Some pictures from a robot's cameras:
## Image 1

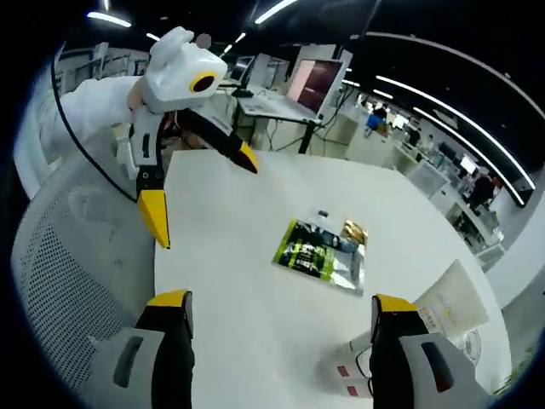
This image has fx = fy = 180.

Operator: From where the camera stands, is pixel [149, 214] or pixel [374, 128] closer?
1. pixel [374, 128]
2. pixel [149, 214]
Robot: 2. pixel [149, 214]
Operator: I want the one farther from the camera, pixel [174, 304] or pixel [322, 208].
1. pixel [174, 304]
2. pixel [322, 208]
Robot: 2. pixel [322, 208]
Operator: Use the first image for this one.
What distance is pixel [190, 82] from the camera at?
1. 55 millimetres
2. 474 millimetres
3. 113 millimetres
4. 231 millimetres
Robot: 3. 113 millimetres
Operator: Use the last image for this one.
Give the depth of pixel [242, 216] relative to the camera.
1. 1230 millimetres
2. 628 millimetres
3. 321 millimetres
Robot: 3. 321 millimetres
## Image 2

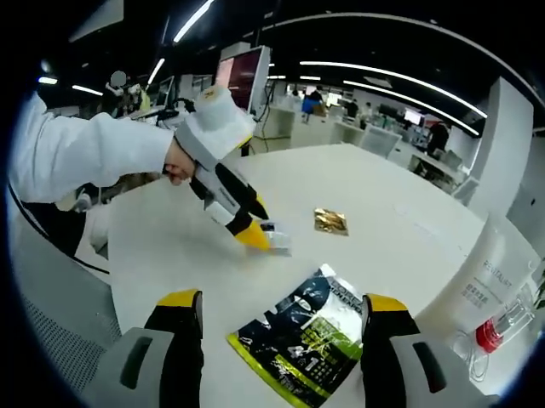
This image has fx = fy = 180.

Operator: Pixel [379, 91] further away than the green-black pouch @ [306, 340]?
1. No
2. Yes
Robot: 2. Yes
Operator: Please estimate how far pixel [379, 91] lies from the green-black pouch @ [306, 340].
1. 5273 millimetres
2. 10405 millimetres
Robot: 1. 5273 millimetres
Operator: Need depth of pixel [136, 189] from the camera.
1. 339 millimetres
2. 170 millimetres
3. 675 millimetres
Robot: 1. 339 millimetres
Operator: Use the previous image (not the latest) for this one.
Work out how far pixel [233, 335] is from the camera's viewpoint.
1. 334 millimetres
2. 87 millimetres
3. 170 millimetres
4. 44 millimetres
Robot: 3. 170 millimetres
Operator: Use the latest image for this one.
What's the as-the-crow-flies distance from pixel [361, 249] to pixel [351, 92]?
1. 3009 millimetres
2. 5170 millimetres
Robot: 2. 5170 millimetres
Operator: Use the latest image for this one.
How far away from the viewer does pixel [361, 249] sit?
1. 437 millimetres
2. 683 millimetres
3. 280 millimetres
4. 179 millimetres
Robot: 3. 280 millimetres
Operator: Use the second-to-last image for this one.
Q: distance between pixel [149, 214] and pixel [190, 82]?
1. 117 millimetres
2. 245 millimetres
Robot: 1. 117 millimetres
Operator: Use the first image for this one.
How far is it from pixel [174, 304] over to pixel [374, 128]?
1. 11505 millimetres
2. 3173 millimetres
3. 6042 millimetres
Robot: 2. 3173 millimetres
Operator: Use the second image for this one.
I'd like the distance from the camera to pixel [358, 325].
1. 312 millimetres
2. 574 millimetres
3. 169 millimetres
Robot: 3. 169 millimetres
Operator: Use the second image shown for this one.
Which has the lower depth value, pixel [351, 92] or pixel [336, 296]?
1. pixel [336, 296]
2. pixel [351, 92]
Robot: 1. pixel [336, 296]
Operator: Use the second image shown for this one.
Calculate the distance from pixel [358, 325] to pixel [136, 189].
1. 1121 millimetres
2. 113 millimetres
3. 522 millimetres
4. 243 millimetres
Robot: 3. 522 millimetres
